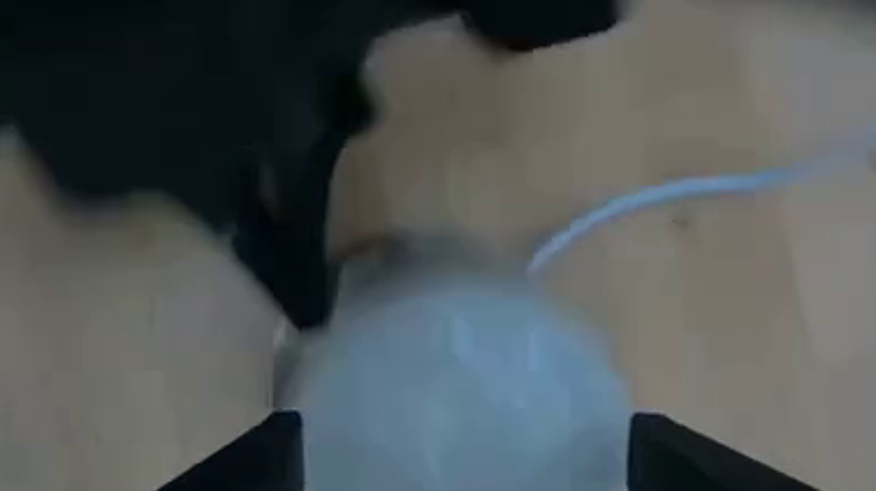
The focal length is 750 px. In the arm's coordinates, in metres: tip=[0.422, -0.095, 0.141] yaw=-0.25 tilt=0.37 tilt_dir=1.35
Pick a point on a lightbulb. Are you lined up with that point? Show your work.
Lightbulb: pixel (460, 445)
Where the gripper would land: (457, 421)
Gap right in the picture: about 0.001 m
Gap up in the picture: about -0.004 m
Picture right, in the arm's axes = (cos(yaw), sin(yaw)) = (cos(-0.25), sin(-0.25)) = (0.969, -0.247)
Picture up, in the arm's axes = (-sin(yaw), cos(yaw)) = (0.247, 0.969)
Move = gap right * picture right + gap up * picture up = 0.001 * (0.969, -0.247) + (-0.004) * (0.247, 0.969) = (0.000, -0.004) m
Goal = tip + move = (0.422, -0.095) + (0.000, -0.004) = (0.422, -0.099) m
Length of the move = sqrt(0.000^2 + (-0.004)^2) = 0.004 m
Lined up (within 0.02 m)? 0.004 < 0.02, so yes
